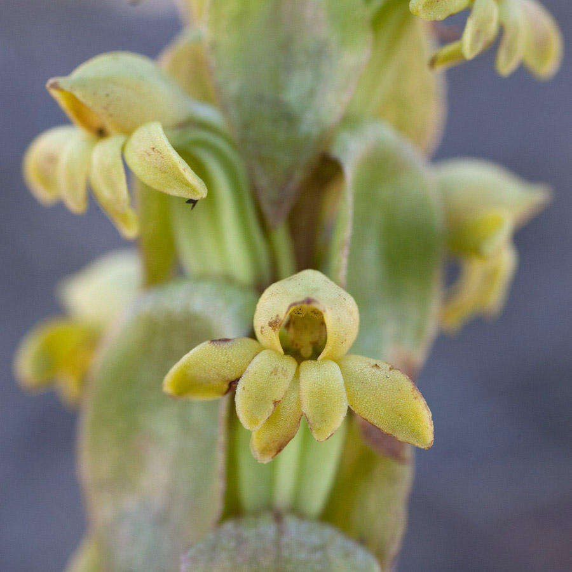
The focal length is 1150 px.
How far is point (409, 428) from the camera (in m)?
0.075
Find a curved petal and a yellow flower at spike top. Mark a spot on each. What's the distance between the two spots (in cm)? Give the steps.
Curved petal: at (112, 184), depth ~ 8.2 cm
Yellow flower at spike top: at (302, 371), depth ~ 7.6 cm
Difference across the image ~ 1.9 cm
Depth difference = 8.2 - 7.6 = 0.6 cm
Straight-line distance = sqrt(difference across the image**2 + depth difference**2) = sqrt(1.9**2 + 0.6**2) = 2.0 cm
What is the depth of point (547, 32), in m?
0.091
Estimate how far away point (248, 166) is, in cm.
9.0
